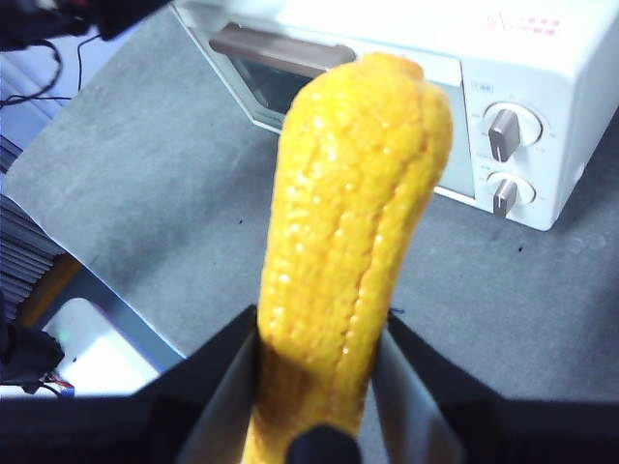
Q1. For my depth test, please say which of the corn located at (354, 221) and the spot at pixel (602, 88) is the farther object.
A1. the spot at pixel (602, 88)

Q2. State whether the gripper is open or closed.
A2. Closed around an object

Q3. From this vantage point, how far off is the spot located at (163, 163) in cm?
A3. approx. 63.2 cm

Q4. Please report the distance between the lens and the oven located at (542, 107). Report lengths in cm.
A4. approx. 25.5 cm

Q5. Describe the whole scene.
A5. A gripper at the bottom of the view holds a yellow ear of corn above a grey surface. Behind it is a white toaster oven with a closed door and control knobs on its front. Some dark equipment and cables are visible along the left side.

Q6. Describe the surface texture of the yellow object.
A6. Bumpy, with rows of kernels

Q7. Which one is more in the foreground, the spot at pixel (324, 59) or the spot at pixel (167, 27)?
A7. the spot at pixel (324, 59)

